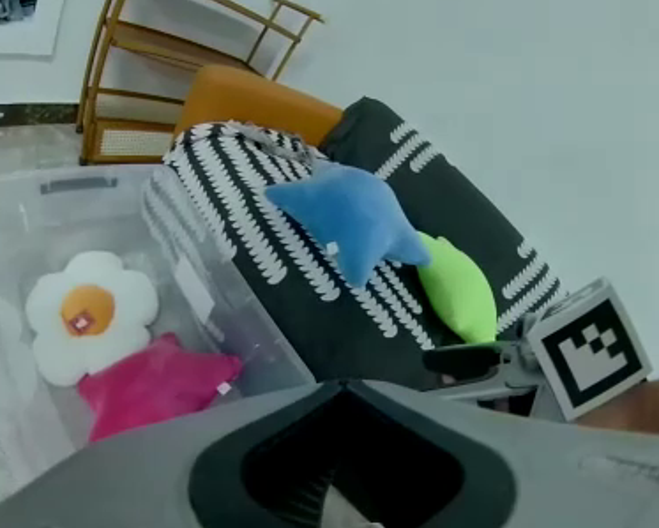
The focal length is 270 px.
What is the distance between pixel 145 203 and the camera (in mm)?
665

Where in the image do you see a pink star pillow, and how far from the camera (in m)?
[149, 391], 0.376 m

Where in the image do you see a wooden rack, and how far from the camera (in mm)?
[165,50], 601 mm

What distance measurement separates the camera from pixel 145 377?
391 mm

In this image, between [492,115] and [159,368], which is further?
[492,115]

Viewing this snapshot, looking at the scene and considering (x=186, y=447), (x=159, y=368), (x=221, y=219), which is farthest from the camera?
(x=221, y=219)

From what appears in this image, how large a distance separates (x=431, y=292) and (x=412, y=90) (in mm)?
766

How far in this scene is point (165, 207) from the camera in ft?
2.046

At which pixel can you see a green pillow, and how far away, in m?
(458,288), 0.582 m

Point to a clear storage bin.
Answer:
(6, 244)

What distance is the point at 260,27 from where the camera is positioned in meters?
0.966

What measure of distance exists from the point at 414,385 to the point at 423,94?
0.965 meters

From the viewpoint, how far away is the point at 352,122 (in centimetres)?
91.7

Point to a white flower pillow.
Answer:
(89, 315)

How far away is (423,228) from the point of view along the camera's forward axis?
0.874 m

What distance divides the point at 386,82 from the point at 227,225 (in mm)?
863

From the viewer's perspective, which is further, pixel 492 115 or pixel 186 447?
pixel 492 115

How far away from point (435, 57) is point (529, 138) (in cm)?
45.5

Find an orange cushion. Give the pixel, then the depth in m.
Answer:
(257, 101), 0.611 m

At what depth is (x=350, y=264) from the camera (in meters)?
0.460

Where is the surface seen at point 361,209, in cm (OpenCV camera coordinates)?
(5.9, -10.2, 48.5)

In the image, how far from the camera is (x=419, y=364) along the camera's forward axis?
1.634 ft

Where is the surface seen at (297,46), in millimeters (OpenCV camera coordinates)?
(-167, -1052, 1062)
